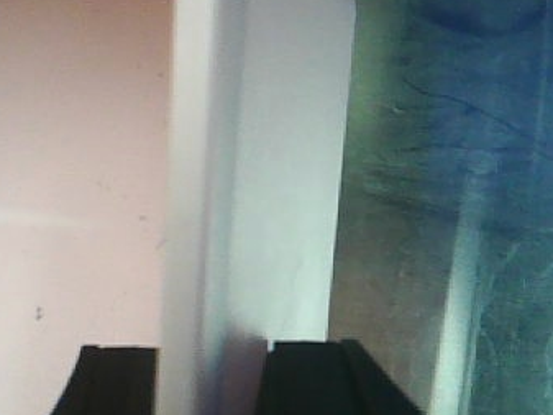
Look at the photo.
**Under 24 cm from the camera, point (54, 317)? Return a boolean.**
True

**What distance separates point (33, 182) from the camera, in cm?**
About 19.5 cm.

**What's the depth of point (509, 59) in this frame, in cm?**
About 31.0 cm.

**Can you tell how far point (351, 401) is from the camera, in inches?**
About 3.8 in.

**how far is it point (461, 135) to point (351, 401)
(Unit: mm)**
About 219 mm.

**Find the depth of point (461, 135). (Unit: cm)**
About 30.3 cm.

